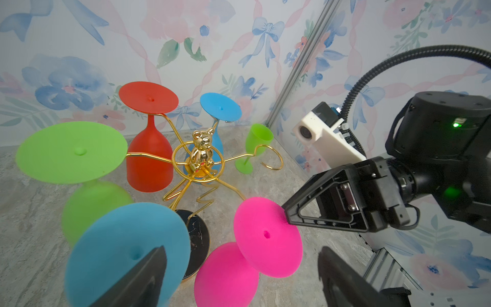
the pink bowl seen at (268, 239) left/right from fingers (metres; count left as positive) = -0.028
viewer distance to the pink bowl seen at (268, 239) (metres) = 0.170
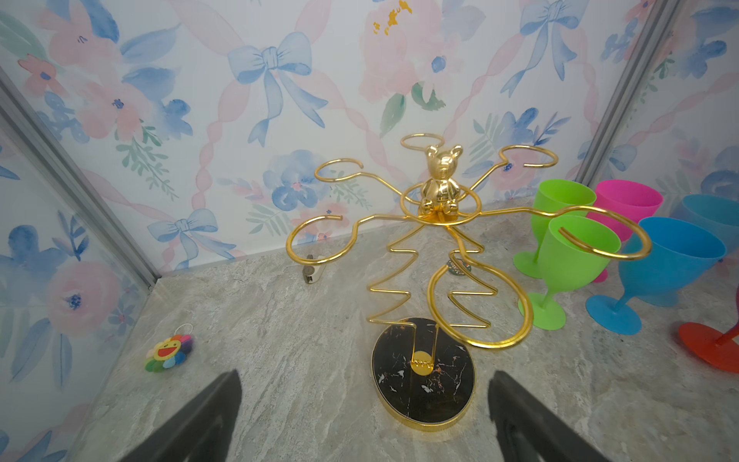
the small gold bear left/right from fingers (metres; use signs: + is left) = -0.065
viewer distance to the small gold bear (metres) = 0.211
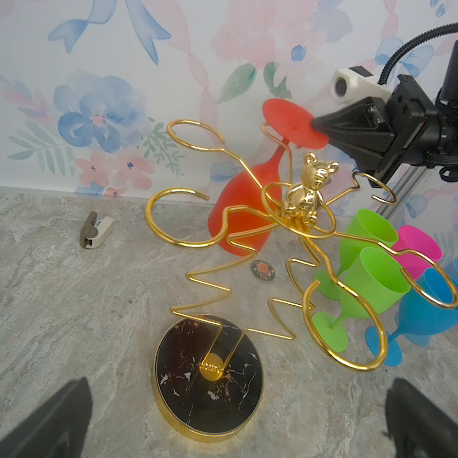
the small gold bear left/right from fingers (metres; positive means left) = -0.056
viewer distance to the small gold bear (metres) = 0.244
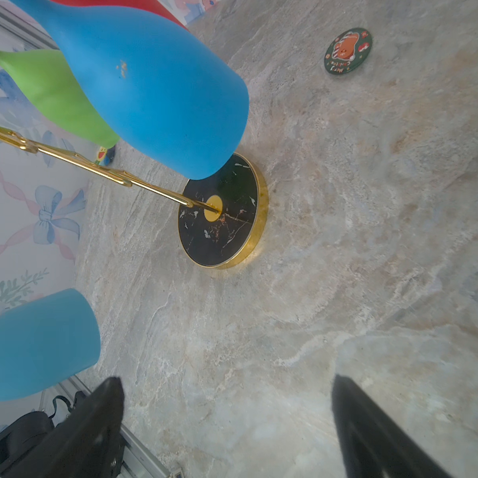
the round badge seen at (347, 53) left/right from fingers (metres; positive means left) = -0.136
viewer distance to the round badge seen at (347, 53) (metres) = 0.293
